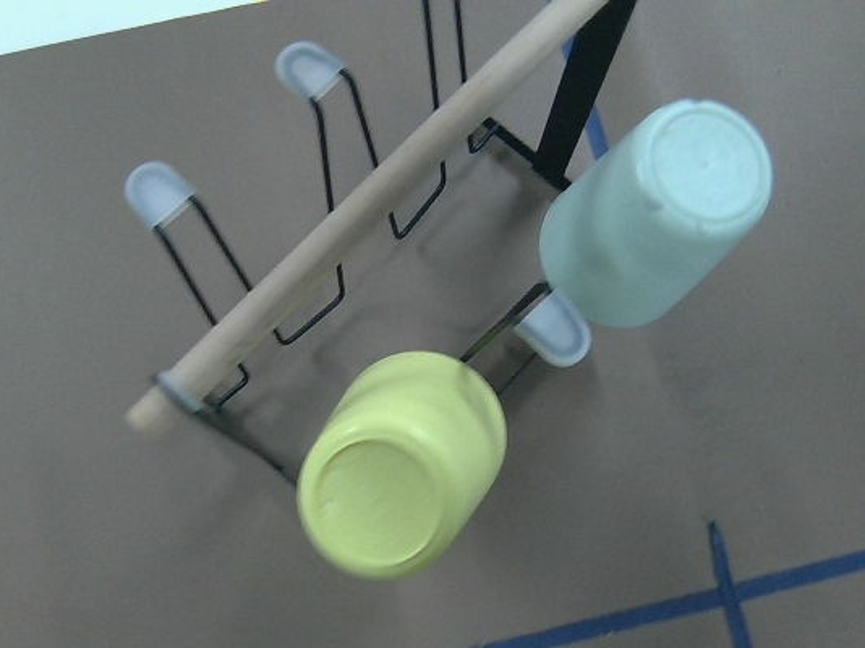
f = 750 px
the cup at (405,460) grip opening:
2.3 inches
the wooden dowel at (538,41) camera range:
10.4 inches
